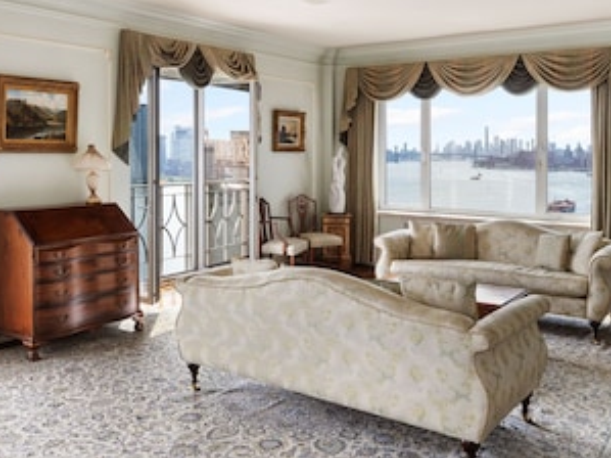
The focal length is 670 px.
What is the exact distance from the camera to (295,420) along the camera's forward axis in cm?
361

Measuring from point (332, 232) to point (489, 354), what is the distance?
5.03m

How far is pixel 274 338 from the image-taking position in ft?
11.5

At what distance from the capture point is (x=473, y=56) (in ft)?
24.6

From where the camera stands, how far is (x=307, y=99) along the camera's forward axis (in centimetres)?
809

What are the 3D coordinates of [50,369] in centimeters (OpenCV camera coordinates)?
(-164, 89, 428)

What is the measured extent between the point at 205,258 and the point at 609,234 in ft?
13.3

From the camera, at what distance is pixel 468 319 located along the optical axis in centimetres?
304

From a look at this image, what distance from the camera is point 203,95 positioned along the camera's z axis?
267 inches

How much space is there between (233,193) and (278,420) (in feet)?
13.9

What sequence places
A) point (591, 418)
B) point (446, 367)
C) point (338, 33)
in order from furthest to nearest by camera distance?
point (338, 33), point (591, 418), point (446, 367)

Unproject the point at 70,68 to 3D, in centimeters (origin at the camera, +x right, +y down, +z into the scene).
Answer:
(-187, -128, 511)

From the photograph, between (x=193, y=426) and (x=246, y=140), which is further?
(x=246, y=140)

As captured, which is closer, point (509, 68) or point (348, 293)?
point (348, 293)

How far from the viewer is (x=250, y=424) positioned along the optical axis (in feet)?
11.6

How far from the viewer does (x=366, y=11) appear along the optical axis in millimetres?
5977

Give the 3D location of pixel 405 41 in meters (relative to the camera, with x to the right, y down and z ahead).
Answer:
(1.13, -2.15, 7.69)

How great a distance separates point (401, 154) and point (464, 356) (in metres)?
5.45

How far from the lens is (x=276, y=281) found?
3.38m

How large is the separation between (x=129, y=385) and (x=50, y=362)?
740 mm

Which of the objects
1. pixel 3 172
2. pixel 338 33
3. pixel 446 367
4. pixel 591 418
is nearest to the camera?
pixel 446 367

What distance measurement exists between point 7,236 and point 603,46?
577 cm
